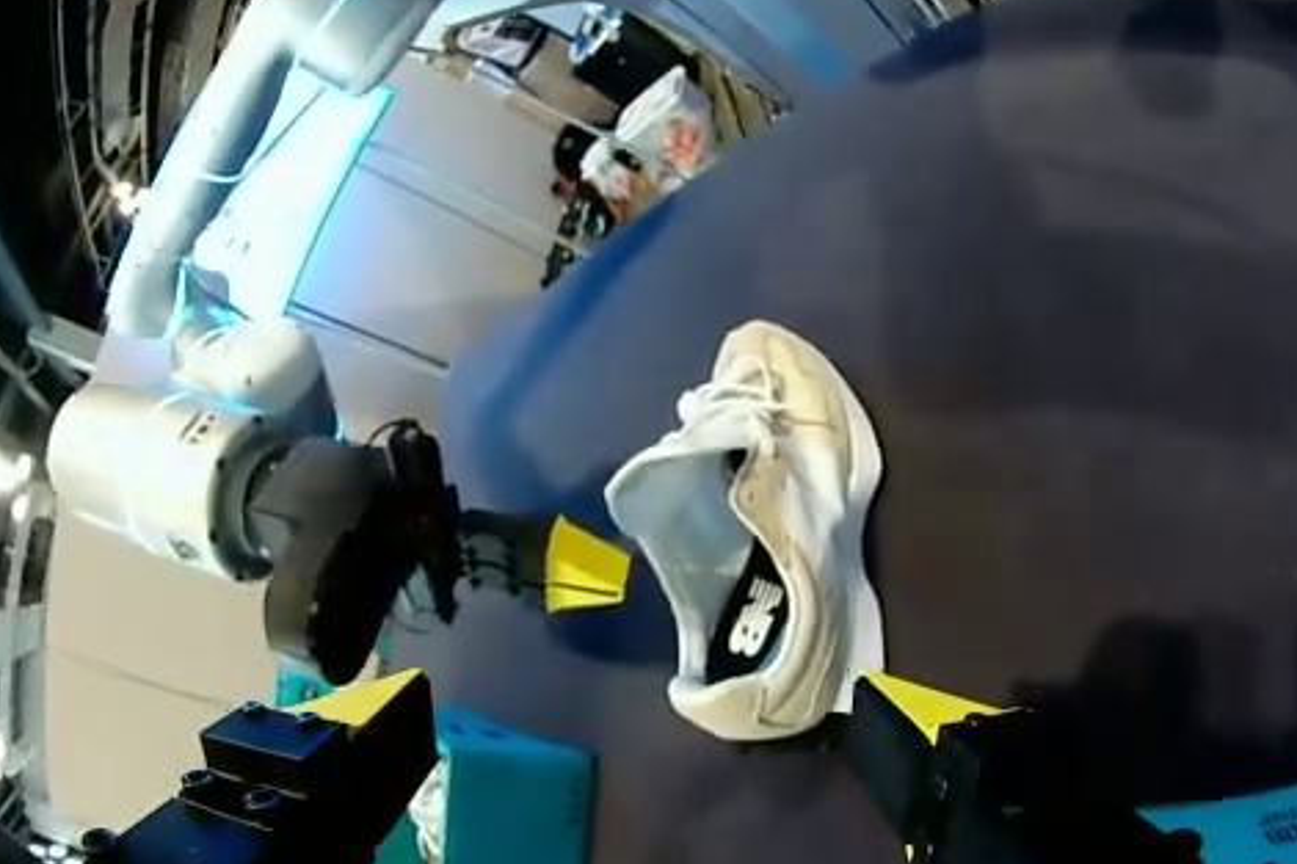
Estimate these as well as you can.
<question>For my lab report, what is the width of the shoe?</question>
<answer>139 mm</answer>
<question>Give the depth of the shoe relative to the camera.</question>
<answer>287 mm</answer>
